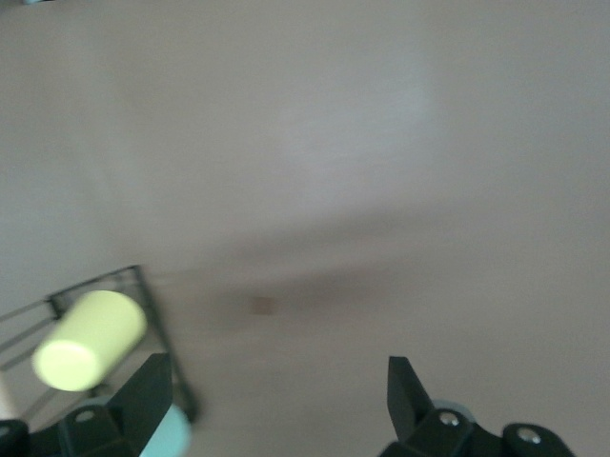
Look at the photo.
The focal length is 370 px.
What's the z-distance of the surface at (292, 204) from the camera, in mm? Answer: It's about 447 millimeters away.
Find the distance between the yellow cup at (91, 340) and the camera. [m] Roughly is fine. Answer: Around 0.34 meters.
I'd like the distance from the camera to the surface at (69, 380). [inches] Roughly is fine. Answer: It's 13 inches away.
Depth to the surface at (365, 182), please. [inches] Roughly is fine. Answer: Its depth is about 17 inches.
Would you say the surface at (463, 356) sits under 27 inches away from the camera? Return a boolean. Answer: True
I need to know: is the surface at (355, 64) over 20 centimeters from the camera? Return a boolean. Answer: True
